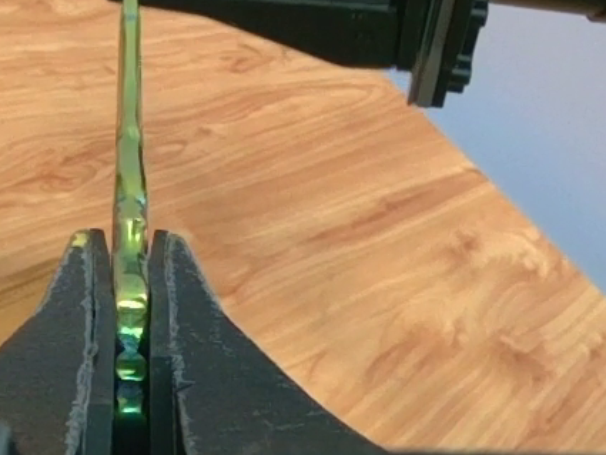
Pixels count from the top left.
Please identify which of the surface at (113, 344) and the surface at (389, 90) is nearest the camera.
Options: the surface at (113, 344) | the surface at (389, 90)
Answer: the surface at (113, 344)
Estimate the camera's range to the surface at (482, 260).
Options: 60 inches | 30 inches
Answer: 30 inches
Farther one, the surface at (168, 344) or the surface at (362, 186)?
Options: the surface at (362, 186) | the surface at (168, 344)
Answer: the surface at (362, 186)
Estimate depth: the surface at (412, 391).
Options: 12 inches | 50 inches | 24 inches | 6 inches
Answer: 24 inches
the depth at the surface at (79, 166)?
Options: 23 inches | 10 inches | 6 inches | 15 inches
Answer: 23 inches
